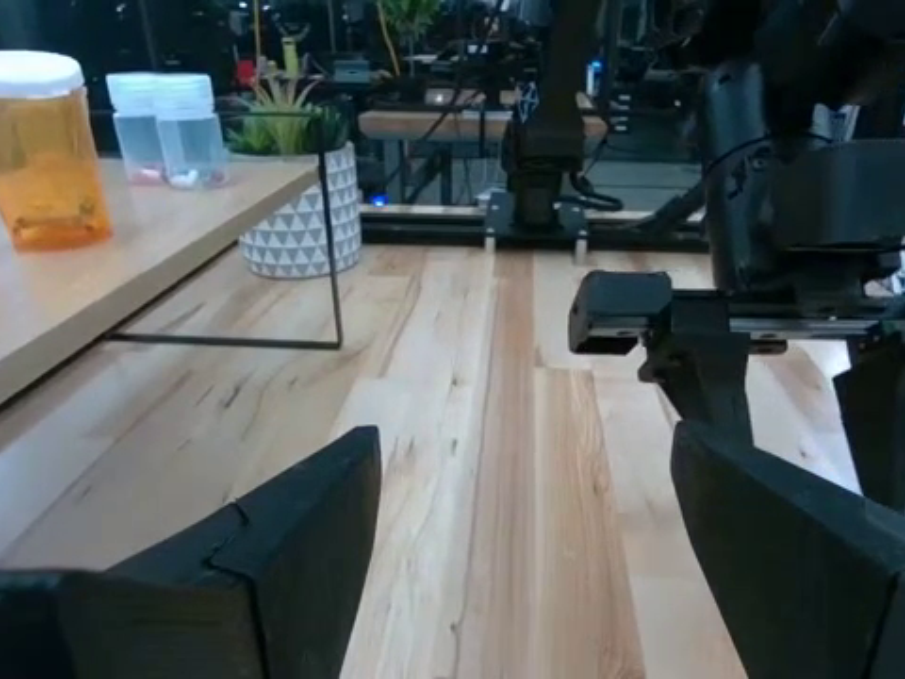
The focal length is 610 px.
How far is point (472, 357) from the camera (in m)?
0.487
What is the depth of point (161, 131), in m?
0.349
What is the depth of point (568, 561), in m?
0.298
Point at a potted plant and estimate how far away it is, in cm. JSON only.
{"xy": [285, 251], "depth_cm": 62.3}
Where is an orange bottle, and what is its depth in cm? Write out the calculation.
Position in the image: (21, 91)
Edge pixels: (8, 52), (44, 250)
Size in pixels = √((44 − 8)² + (250 − 52)²) = 201 px
True size ≈ 8.2 cm
Distance from the camera = focal length × true size / size in pixels = 610 × 8.2 / 201 = 24.9 cm
